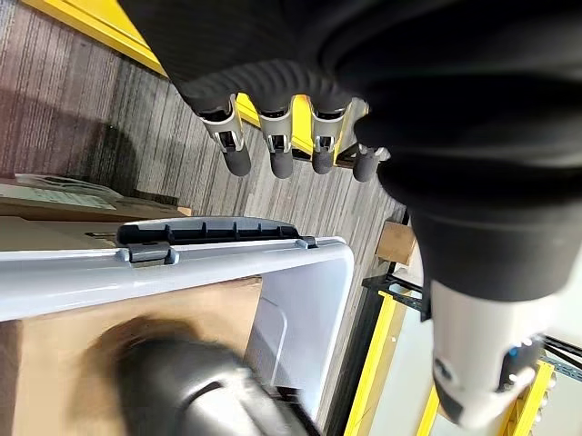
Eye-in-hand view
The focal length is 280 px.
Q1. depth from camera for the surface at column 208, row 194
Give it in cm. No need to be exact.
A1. 65

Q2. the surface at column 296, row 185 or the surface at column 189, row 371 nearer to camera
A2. surface at column 189, row 371

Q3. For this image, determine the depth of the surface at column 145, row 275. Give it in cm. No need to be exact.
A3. 13

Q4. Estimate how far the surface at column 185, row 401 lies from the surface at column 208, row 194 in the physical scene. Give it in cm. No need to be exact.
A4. 54

